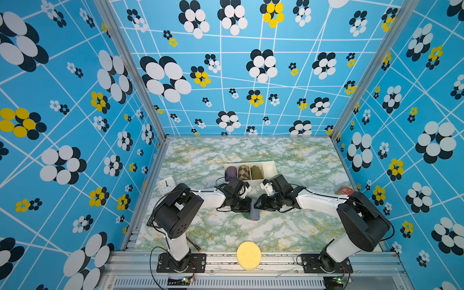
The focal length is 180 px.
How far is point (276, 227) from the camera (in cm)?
85.0
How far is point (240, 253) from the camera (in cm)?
75.0
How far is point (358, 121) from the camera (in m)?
1.02
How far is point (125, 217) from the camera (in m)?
0.87
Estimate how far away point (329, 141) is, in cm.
119.7
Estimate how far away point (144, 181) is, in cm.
104.6
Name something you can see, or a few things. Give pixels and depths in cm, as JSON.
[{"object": "yellow round sponge", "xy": [249, 254], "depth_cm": 74.6}, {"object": "brown argyle rolled sock", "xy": [243, 170], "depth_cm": 98.2}, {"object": "purple rolled sock", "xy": [231, 172], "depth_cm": 98.2}]
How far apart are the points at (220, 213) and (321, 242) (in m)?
0.49
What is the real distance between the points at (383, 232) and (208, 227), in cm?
66.5
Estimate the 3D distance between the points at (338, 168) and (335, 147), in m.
0.21
